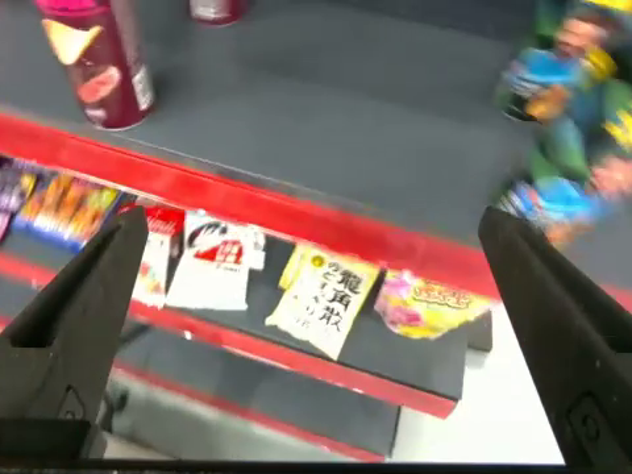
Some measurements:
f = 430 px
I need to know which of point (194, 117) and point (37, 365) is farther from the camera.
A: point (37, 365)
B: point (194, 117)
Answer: B: point (194, 117)
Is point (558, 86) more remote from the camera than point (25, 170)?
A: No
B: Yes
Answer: A: No
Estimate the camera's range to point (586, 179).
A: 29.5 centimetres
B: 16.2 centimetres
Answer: A: 29.5 centimetres
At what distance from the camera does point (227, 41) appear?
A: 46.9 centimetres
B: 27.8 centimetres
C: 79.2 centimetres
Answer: A: 46.9 centimetres
